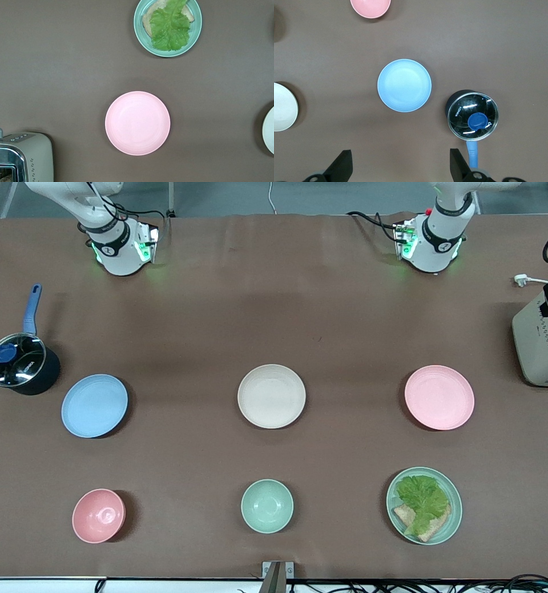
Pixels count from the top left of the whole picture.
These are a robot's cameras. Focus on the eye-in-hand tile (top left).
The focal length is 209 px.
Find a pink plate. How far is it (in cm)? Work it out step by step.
Pixel: (137, 124)
Edges: (105, 123), (170, 123)
Apparent size = 170 - 105 = 65 px
Real size: about 19.7 cm
Distance = focal length * real size / apparent size = 209 * 19.7 / 65 = 63.3 cm
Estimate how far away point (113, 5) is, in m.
0.61
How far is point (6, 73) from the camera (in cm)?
63.4
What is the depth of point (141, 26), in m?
0.60
